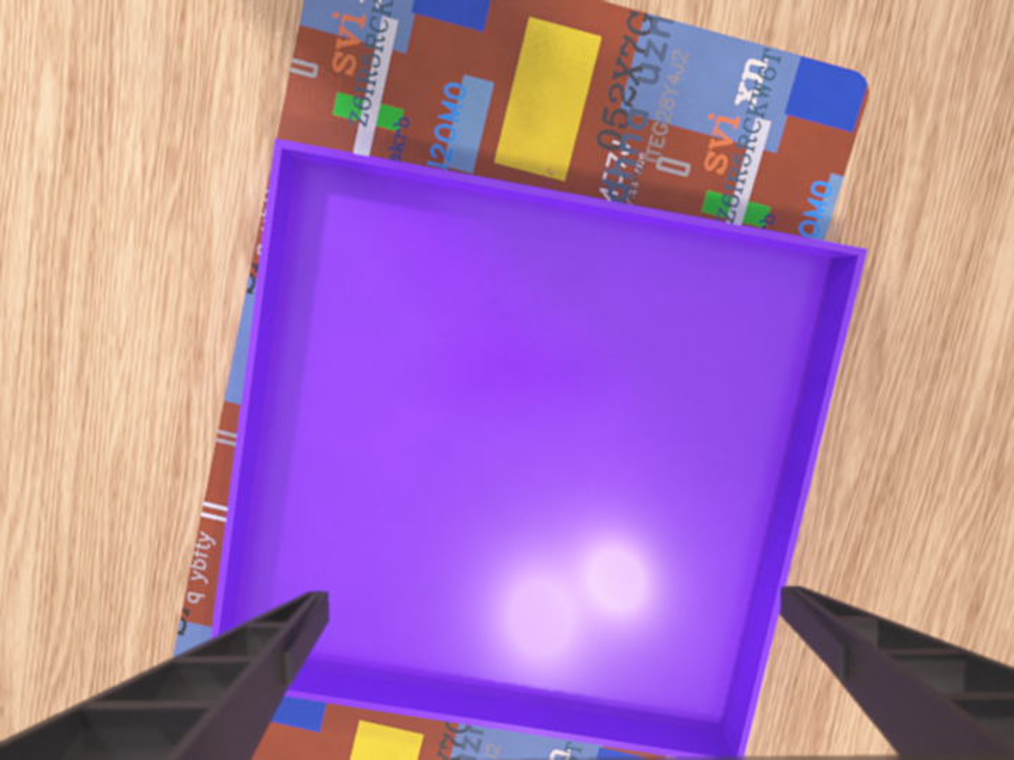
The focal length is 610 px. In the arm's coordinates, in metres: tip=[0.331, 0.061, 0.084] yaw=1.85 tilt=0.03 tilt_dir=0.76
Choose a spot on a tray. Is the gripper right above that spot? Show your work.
Tray: pixel (528, 449)
Going straight down, the gripper lands at: (523, 437)
Error right in the image ≈ 0.002 m
Error up in the image ≈ -0.007 m
Image right, in the arm's axes = (cos(yaw), sin(yaw)) = (cos(1.85), sin(1.85)) = (-0.276, 0.961)
Image up, in the arm's axes = (-sin(yaw), cos(yaw)) = (-0.961, -0.276)
Move = error right * image right + error up * image up = 0.002 * (-0.276, 0.961) + (-0.007) * (-0.961, -0.276) = (0.006, 0.004) m
Target = tip + move = (0.331, 0.061) + (0.006, 0.004) = (0.337, 0.065) m
Distance to move = sqrt(0.006^2 + 0.004^2) = 0.007 m
Lined up (within 0.02 m)? 0.007 < 0.02, so yes
